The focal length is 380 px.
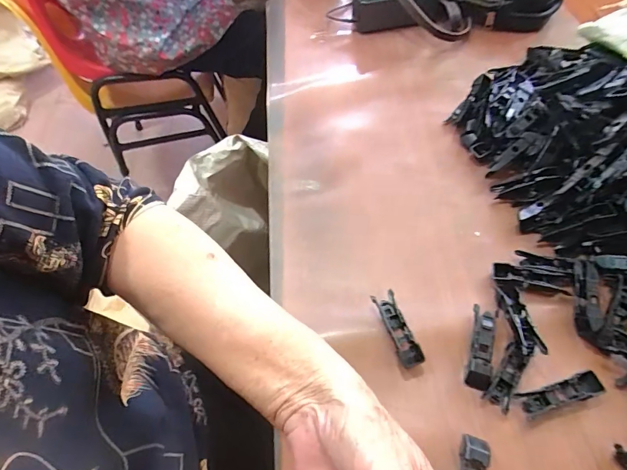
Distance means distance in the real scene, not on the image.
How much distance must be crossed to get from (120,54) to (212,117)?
258mm

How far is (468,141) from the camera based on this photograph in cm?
46.7

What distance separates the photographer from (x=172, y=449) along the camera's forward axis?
0.330 meters

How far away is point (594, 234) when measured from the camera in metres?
0.363

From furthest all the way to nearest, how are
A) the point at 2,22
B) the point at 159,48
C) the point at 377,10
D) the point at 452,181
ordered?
the point at 2,22, the point at 159,48, the point at 377,10, the point at 452,181

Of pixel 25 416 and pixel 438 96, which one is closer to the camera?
pixel 25 416

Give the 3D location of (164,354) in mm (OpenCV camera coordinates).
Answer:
(-149, 120, 386)

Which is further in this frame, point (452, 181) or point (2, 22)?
point (2, 22)

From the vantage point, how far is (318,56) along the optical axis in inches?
23.88

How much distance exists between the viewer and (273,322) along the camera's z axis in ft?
0.839

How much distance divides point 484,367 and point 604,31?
43.8 cm

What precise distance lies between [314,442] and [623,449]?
0.753ft

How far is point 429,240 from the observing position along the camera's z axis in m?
0.394

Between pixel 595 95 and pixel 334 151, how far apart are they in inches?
11.35

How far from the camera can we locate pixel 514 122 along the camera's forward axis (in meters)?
0.433

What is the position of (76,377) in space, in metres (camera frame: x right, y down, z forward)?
(-0.157, 0.095, 0.255)

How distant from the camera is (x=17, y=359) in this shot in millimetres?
211

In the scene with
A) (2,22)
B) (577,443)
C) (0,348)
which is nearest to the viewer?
(0,348)

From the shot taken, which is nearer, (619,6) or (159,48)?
(619,6)

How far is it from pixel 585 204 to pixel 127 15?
87.2 centimetres

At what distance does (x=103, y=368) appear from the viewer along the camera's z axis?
0.289m

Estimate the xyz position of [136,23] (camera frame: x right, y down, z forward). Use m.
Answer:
(-0.369, -0.441, 0.801)

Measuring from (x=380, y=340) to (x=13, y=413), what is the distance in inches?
10.19
